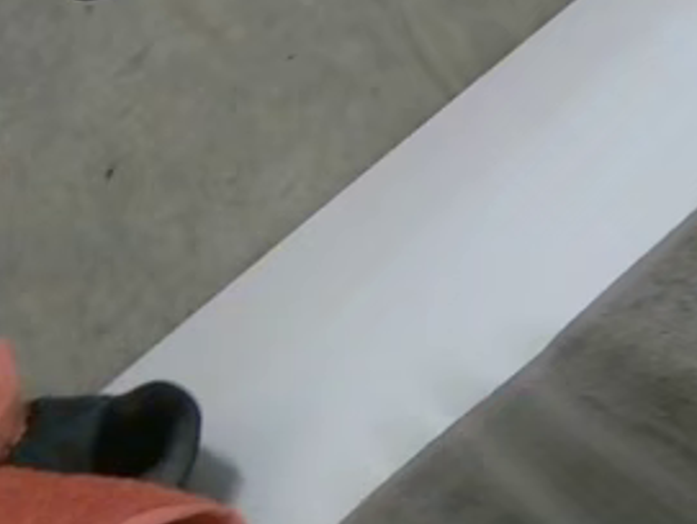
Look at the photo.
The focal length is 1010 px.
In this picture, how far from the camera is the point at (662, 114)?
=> 41.6 cm
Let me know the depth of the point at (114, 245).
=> 63.9 cm
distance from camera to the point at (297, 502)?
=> 35.6 cm
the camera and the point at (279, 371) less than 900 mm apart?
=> Yes
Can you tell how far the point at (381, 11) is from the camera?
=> 65.2 cm
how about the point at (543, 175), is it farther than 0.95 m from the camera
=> No
